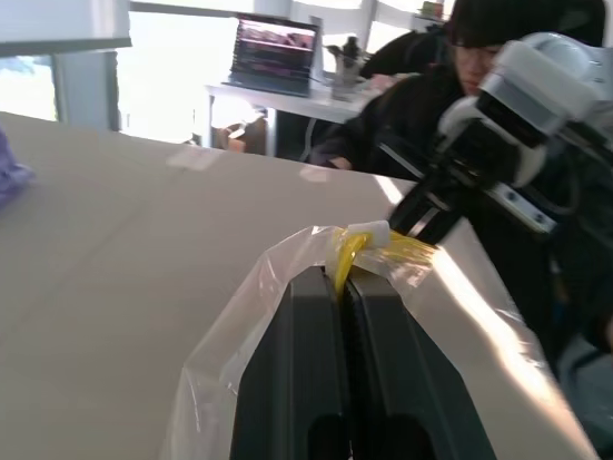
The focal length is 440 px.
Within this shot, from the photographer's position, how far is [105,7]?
45.17 inches

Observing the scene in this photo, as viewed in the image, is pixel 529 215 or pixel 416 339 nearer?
pixel 416 339

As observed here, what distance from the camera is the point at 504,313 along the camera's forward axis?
39.9 centimetres

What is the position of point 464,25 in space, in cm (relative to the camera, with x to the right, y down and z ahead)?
(29.2, -38.0, 83.4)

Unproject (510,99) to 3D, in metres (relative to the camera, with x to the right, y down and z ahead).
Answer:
(0.106, -0.068, 0.236)

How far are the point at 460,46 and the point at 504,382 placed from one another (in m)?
0.730

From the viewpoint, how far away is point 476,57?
2.794ft

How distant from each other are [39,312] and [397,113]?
0.777 meters

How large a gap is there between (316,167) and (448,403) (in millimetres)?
656

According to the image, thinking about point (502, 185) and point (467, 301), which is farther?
point (467, 301)

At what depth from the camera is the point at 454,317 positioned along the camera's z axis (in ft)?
1.239

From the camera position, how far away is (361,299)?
3.04 inches

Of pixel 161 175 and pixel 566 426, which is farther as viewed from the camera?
pixel 161 175

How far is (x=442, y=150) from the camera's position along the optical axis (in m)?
0.268

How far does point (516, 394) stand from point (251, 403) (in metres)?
0.300

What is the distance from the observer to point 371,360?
65 mm

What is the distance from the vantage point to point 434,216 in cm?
28.7
